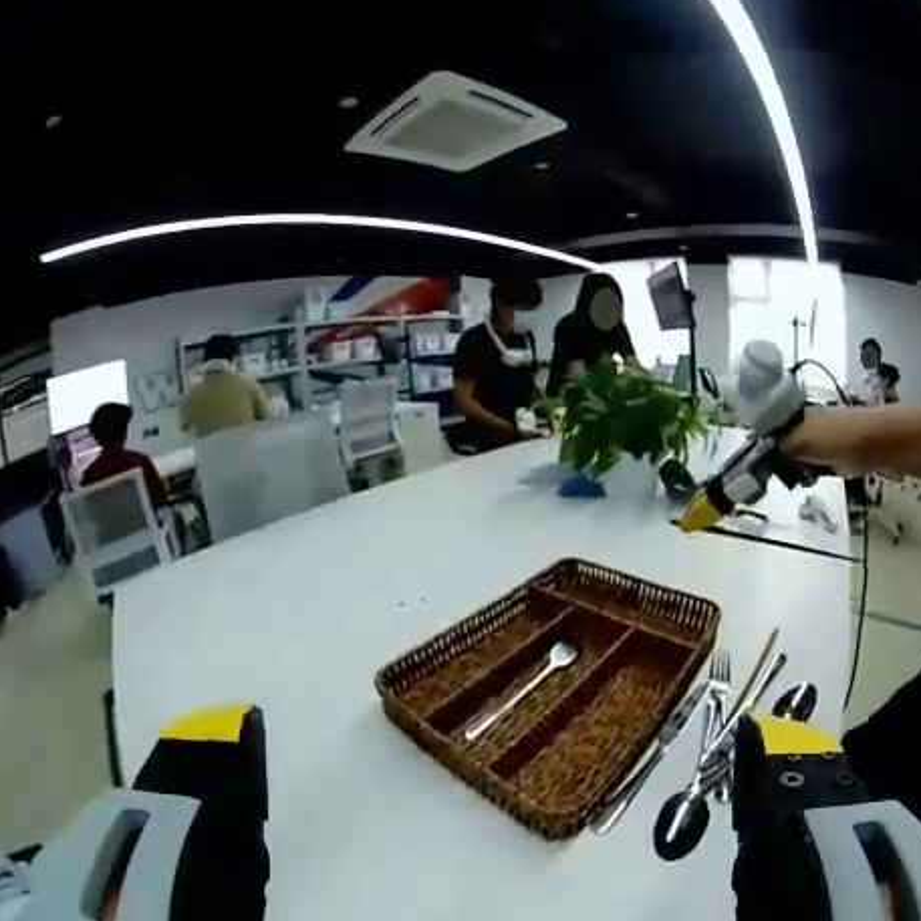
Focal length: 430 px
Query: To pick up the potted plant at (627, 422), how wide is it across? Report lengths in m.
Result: 0.28 m
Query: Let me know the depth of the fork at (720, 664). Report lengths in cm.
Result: 45 cm
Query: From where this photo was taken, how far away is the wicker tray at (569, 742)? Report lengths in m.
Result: 0.37 m
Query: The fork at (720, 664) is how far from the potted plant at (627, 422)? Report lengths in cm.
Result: 55 cm
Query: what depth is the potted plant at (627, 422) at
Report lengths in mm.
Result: 854 mm
